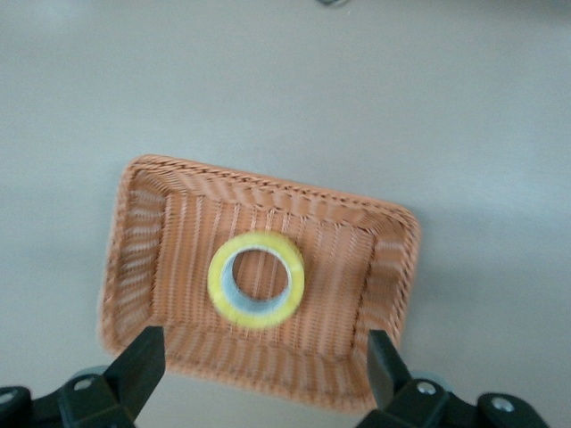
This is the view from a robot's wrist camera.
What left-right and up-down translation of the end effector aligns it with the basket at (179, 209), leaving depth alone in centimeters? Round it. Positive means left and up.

[13, 5]

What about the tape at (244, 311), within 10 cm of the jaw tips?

no

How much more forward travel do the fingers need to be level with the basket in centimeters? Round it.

29

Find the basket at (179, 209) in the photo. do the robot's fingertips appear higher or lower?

lower

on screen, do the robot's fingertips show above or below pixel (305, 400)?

above

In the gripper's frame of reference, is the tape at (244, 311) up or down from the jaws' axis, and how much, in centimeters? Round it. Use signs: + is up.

-7

